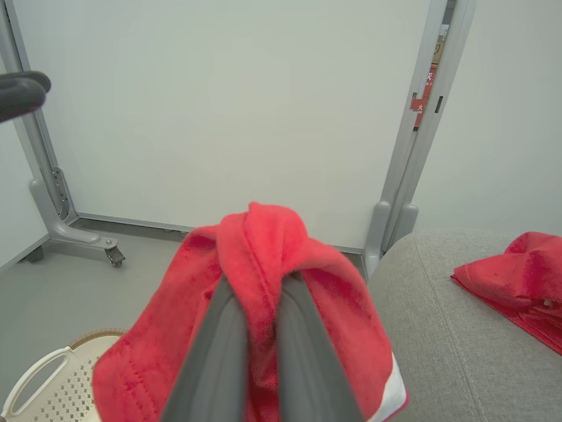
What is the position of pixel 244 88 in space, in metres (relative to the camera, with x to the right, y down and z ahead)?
(-0.085, -0.287, 0.667)

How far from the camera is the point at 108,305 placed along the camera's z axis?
0.683 m

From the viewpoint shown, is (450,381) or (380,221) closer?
(450,381)

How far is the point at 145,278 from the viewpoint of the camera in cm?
77.2

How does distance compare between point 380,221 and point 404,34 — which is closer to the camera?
point 404,34

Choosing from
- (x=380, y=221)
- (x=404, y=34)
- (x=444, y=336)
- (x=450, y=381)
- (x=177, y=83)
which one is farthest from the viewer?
(x=380, y=221)

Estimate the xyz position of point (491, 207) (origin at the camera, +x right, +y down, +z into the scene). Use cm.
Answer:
(51.3, -0.8, 74.6)

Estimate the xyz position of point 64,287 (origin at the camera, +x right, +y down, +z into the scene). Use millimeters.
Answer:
(-588, 210, 717)

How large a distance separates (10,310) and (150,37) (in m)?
0.754

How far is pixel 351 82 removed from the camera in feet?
2.114

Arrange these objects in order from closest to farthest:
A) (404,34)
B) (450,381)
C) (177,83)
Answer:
(450,381), (404,34), (177,83)

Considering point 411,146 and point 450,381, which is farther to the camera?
point 411,146

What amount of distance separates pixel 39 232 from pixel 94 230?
0.211 metres

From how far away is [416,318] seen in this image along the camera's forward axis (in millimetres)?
351

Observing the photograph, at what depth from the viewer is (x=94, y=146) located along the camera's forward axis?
767 millimetres

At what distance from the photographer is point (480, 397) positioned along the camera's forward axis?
250mm

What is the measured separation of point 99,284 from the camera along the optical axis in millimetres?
735

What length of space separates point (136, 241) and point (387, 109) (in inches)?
32.57

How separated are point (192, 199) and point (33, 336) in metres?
0.500

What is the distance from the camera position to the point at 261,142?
724 millimetres

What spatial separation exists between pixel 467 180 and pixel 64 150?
1093 mm

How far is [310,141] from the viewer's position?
0.713 m

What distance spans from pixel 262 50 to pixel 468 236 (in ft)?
1.748
